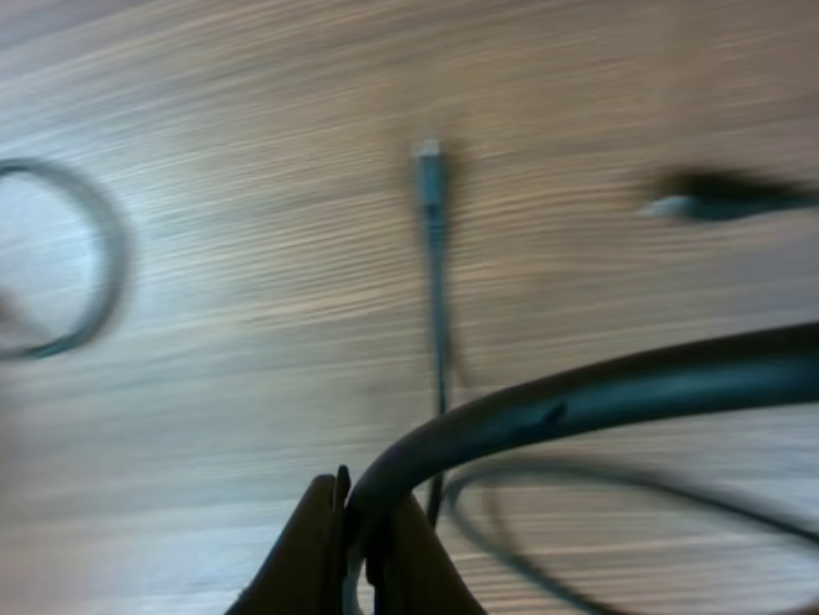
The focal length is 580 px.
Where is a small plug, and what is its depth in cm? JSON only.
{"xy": [708, 194], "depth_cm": 22.5}
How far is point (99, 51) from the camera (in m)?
0.258
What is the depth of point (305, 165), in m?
0.250
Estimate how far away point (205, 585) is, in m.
0.289
